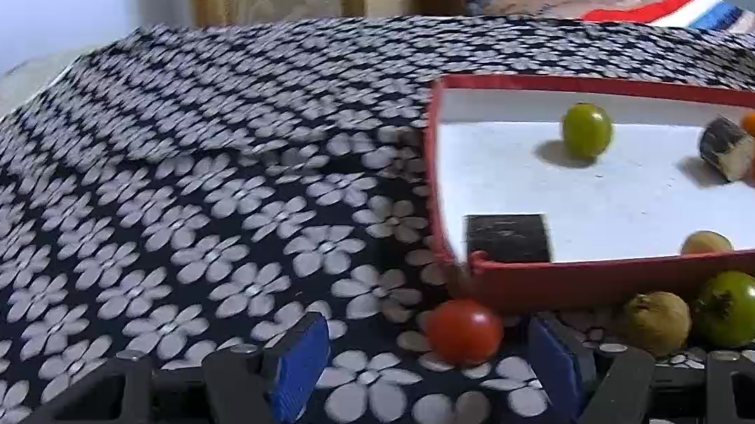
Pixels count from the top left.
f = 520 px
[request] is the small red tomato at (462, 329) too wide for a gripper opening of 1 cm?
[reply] Yes.
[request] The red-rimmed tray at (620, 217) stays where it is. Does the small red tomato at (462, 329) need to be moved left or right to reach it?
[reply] right
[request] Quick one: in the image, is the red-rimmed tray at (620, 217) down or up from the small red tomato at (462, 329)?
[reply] up
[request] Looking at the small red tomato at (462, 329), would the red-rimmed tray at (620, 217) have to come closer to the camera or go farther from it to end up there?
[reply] closer
